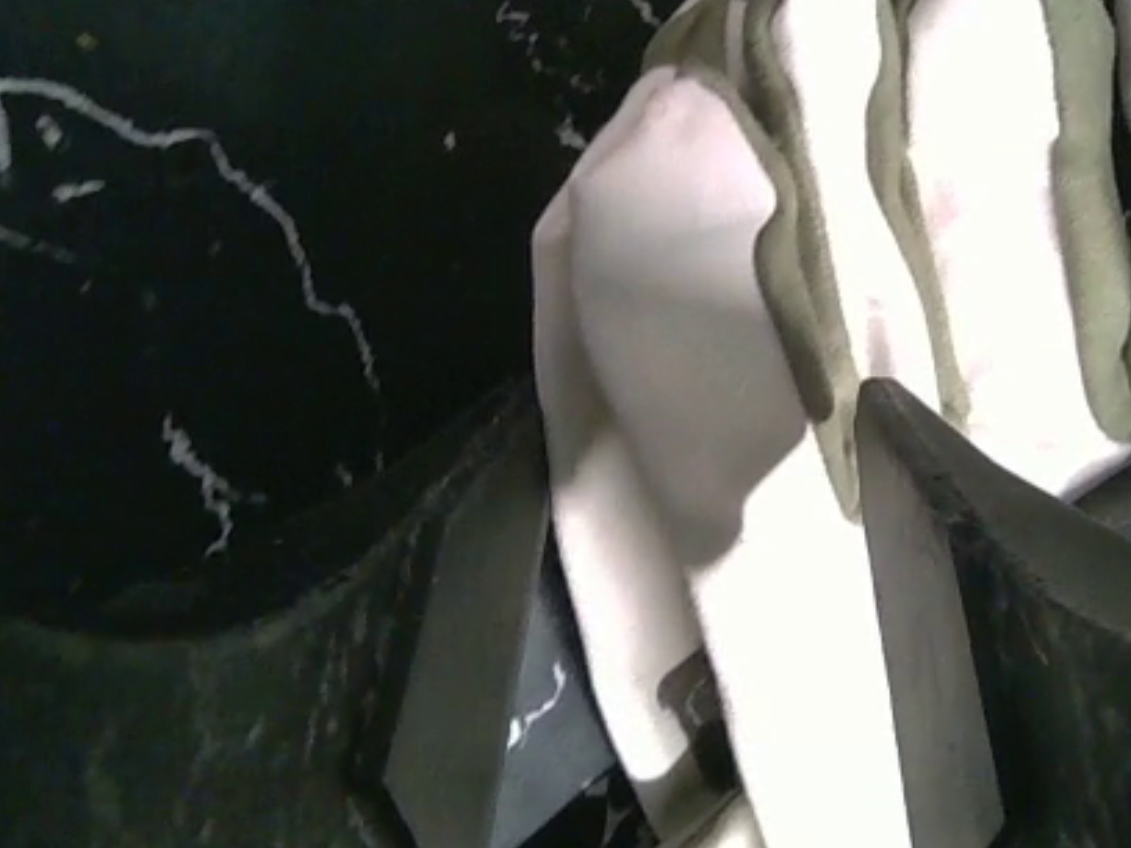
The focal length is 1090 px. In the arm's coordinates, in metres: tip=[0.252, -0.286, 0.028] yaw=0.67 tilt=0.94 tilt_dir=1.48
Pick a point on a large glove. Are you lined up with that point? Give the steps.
Large glove: pixel (846, 184)
Spot straight below the gripper: (699, 400)
Gap right in the image ~ 0.014 m
Gap up in the image ~ 0.029 m
Image right, in the arm's axes = (cos(yaw), sin(yaw)) = (cos(0.67), sin(0.67)) = (0.784, 0.621)
Image up, in the arm's axes = (-sin(yaw), cos(yaw)) = (-0.621, 0.784)
Move = gap right * image right + gap up * image up = 0.014 * (0.784, 0.621) + 0.029 * (-0.621, 0.784) = (-0.007, 0.031) m
Target = tip + move = (0.252, -0.286) + (-0.007, 0.031) = (0.245, -0.255) m
Length of the move = sqrt((-0.007)**2 + 0.031**2) = 0.032 m
Lined up (within 0.02 m)? 0.032 >= 0.02, so no
